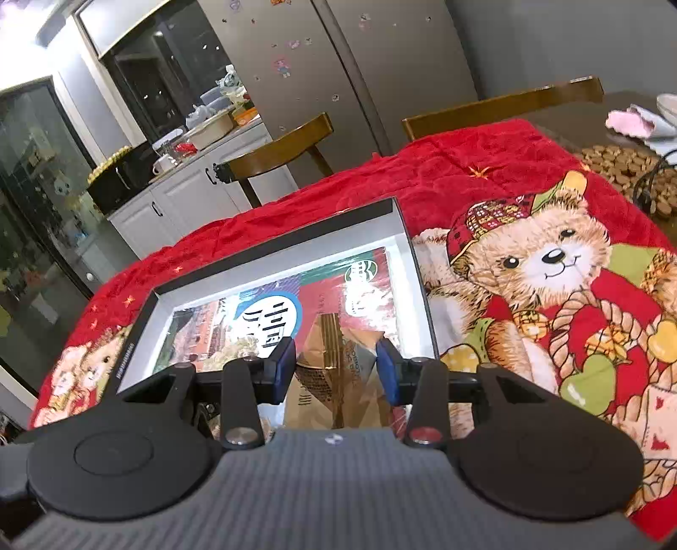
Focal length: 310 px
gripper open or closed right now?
Partly open, around a brown packet
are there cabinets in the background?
Yes, white ones on the left
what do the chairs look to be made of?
They look like they're made of brown wood.
Tell me whether the surface at (388, 302) is closer to the camera than the spot at (334, 380).
no
Compute the depth of the surface at (486, 75) in camera coordinates.
42.1 in
